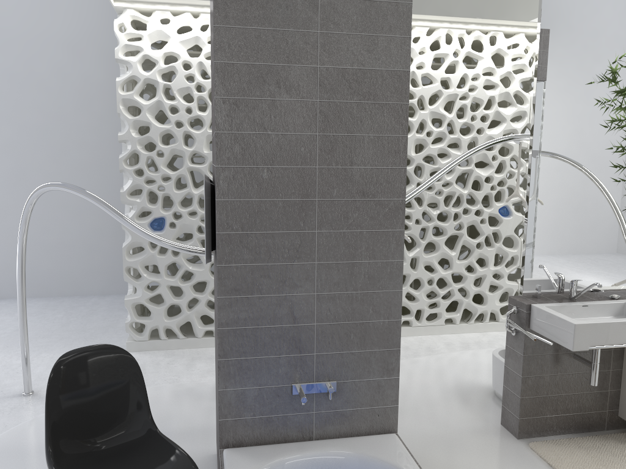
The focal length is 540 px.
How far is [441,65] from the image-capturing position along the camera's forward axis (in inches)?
219

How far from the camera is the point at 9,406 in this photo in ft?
13.1

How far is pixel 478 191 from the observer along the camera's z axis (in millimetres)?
5629

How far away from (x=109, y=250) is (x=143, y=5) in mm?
3514

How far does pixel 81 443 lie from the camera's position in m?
2.33

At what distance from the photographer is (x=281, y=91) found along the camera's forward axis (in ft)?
7.06

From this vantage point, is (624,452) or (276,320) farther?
(624,452)

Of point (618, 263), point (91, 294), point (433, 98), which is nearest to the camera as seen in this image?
point (618, 263)

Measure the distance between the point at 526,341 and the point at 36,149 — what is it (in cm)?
618

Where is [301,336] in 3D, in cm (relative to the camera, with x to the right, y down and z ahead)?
(-5, 43, 231)

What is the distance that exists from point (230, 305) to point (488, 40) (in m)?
4.38

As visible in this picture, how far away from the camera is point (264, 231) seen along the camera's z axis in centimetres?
222

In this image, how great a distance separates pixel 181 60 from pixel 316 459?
12.5ft

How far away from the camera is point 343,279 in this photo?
2.31 m

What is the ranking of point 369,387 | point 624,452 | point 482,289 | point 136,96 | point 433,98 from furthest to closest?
point 433,98, point 482,289, point 136,96, point 624,452, point 369,387

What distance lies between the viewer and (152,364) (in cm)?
482

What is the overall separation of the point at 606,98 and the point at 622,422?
80.0 inches

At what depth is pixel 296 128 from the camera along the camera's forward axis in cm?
218

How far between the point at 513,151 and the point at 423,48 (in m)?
1.42

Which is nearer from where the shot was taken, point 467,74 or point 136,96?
point 136,96

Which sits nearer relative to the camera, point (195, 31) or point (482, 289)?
point (195, 31)

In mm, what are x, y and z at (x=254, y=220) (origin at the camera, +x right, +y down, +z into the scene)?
(-240, -58, 2201)

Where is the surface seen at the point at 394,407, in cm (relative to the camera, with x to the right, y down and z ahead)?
(37, 78, 244)
